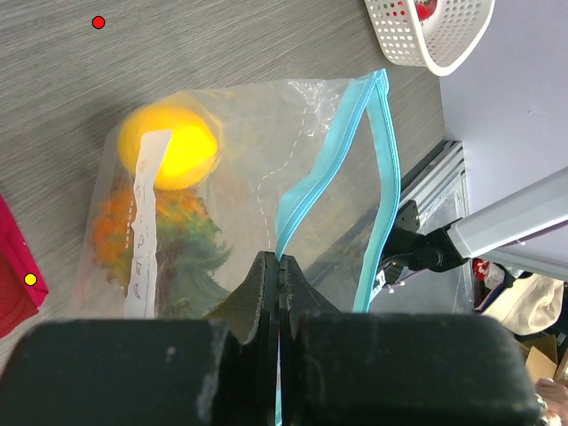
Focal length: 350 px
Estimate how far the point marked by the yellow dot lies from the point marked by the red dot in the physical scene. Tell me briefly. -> 23.0 cm
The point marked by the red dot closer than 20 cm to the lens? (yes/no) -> no
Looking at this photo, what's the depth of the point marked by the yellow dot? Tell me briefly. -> Around 29.5 cm.
